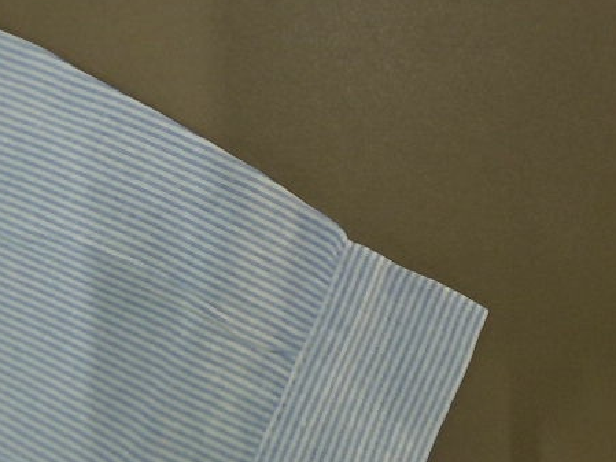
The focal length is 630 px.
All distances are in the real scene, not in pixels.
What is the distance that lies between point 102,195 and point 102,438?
68mm

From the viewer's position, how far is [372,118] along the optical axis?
180 millimetres

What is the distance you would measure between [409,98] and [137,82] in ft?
0.254

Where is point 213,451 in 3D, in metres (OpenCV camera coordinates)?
(-0.026, 0.060, 0.170)

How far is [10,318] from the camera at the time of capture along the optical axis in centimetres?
18.3

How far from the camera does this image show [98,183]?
0.183 meters

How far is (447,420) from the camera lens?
0.173m

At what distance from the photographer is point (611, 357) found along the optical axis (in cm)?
17.1

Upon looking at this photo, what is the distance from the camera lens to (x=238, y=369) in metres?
0.174

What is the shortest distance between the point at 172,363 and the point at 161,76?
8.2 cm

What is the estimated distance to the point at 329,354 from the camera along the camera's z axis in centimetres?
17.3

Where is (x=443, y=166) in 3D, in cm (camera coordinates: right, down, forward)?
(3.8, -1.8, 17.8)

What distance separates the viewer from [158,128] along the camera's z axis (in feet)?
0.601

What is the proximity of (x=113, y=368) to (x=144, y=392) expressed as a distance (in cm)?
1.2

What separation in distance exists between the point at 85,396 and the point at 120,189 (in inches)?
2.34

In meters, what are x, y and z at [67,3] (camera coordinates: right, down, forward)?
(-0.069, -0.065, 0.188)

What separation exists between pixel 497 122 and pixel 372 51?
0.040 metres

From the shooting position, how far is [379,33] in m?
0.181
